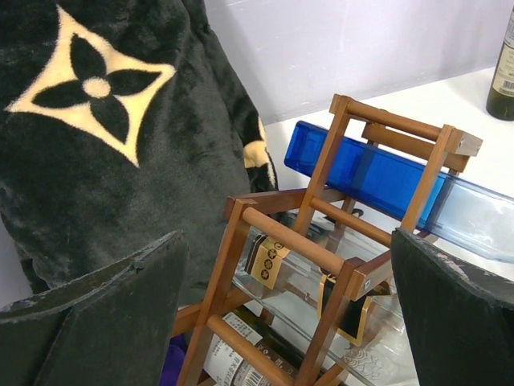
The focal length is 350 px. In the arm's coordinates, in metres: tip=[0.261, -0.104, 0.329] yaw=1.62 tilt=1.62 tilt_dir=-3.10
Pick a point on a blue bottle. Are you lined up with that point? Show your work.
Blue bottle: pixel (489, 223)
Going straight down, the gripper lands at: (323, 346)
Offset right in the picture ≈ 0.160 m
Offset up in the picture ≈ 0.108 m
Picture right, in the arm's axes = (cos(yaw), sin(yaw)) = (cos(1.62), sin(1.62)) = (-0.049, 0.999)
Picture up, in the arm's axes = (-sin(yaw), cos(yaw)) = (-0.999, -0.049)
Move = offset right × picture right + offset up × picture up = 0.160 × (-0.049, 0.999) + 0.108 × (-0.999, -0.049) = (-0.116, 0.155) m
Goal = tip + move = (0.261, -0.104) + (-0.116, 0.155) = (0.145, 0.051) m
Distance to move = √((-0.116)² + 0.155²) = 0.194 m
Lined up (within 0.02 m)? 0.194 ≥ 0.02, so no
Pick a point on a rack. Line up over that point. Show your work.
Rack: pixel (442, 145)
Going straight down, the gripper lands at: (323, 346)
Offset right in the picture ≈ 0.115 m
Offset up in the picture ≈ 0.138 m
Picture right, in the arm's axes = (cos(yaw), sin(yaw)) = (cos(1.62), sin(1.62)) = (-0.049, 0.999)
Picture up, in the arm's axes = (-sin(yaw), cos(yaw)) = (-0.999, -0.049)
Move = offset right × picture right + offset up × picture up = 0.115 × (-0.049, 0.999) + 0.138 × (-0.999, -0.049) = (-0.143, 0.108) m
Goal = tip + move = (0.261, -0.104) + (-0.143, 0.108) = (0.118, 0.004) m
Distance to move = √((-0.143)² + 0.108²) = 0.179 m
Lined up already (within 0.02 m)? 0.179 ≥ 0.02, so no
